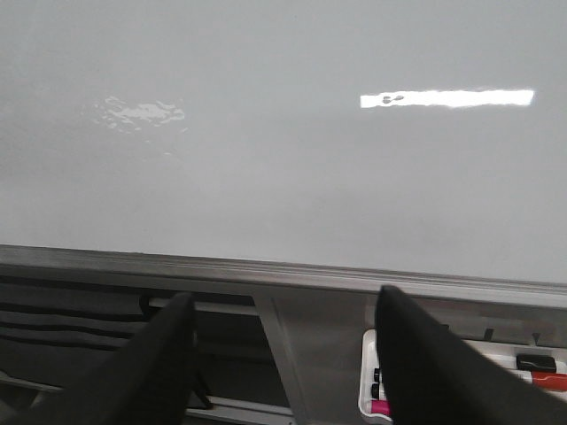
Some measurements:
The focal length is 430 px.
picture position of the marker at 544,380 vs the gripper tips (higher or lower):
lower
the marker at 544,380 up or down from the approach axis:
down
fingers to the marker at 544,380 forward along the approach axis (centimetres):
22
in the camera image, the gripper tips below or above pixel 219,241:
below
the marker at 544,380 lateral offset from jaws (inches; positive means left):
-9
